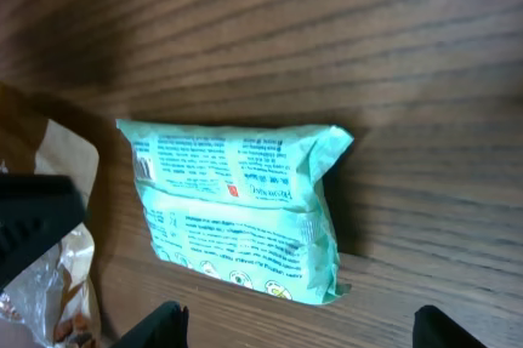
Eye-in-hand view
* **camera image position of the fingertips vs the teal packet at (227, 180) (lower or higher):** lower
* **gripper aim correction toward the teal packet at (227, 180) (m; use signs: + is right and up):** (-0.033, +0.008)
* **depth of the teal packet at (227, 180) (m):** 0.153
